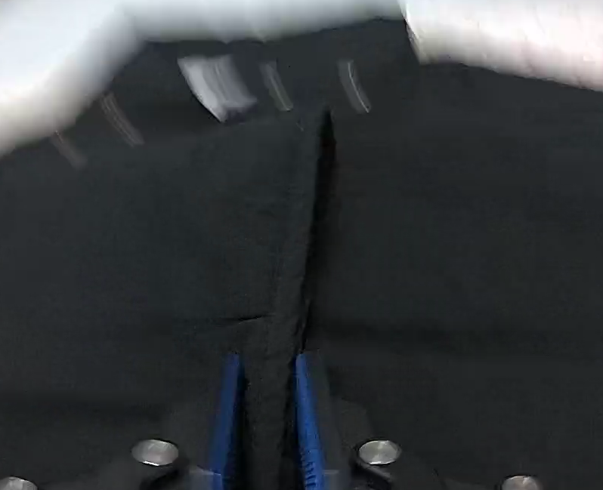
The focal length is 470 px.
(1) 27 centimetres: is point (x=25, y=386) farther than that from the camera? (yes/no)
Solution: no
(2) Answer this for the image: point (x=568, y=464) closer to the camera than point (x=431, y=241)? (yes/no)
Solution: yes
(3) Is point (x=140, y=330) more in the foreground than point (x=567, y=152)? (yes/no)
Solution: yes
